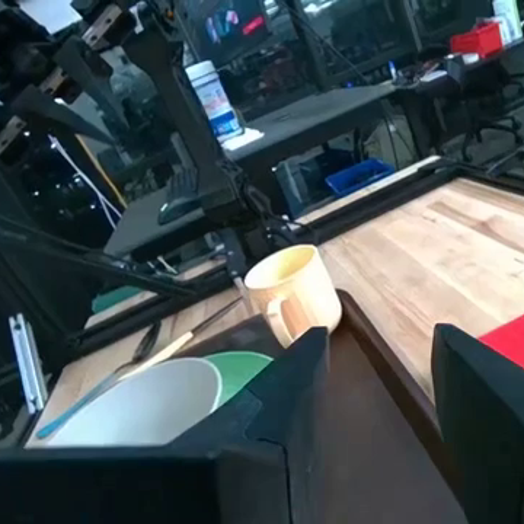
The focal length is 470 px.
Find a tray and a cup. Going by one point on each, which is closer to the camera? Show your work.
Tray: at (384, 479), depth ≈ 33.3 cm
Cup: at (287, 283), depth ≈ 47.5 cm
Compare the depths: 33.3 < 47.5
Closer to the camera: tray
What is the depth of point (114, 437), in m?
0.438
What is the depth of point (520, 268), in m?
0.502
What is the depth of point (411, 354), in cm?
44.8
